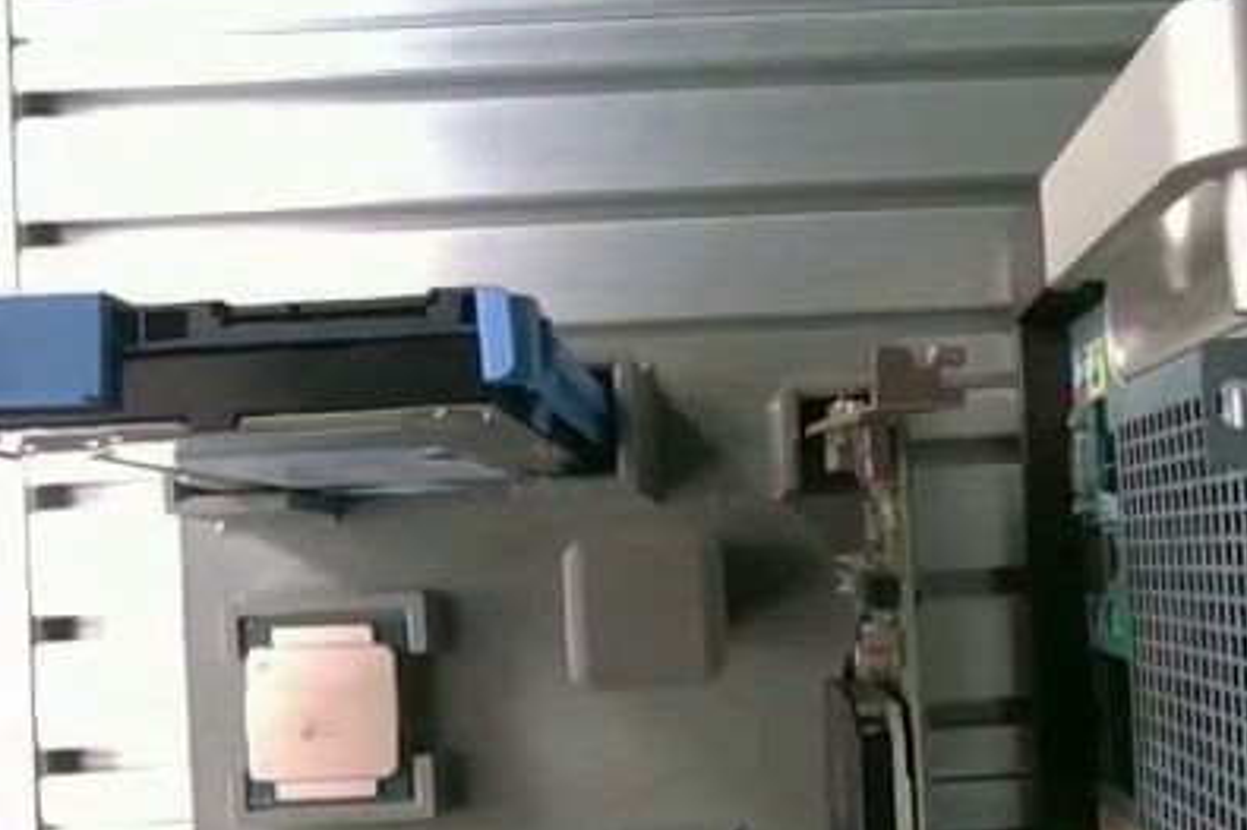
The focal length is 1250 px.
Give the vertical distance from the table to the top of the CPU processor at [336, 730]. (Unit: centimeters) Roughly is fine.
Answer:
2
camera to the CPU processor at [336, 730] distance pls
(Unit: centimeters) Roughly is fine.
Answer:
35
